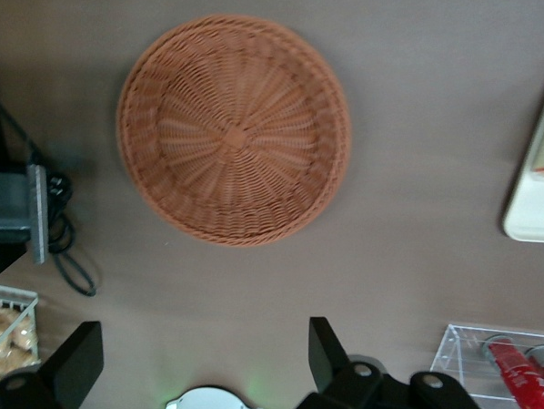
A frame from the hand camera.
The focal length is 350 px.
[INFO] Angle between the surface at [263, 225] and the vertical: 37°
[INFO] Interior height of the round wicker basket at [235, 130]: 45 mm
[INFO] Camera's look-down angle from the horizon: 65°
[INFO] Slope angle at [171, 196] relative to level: 51°
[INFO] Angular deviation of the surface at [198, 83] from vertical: 87°
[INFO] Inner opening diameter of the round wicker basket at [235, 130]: 276 mm
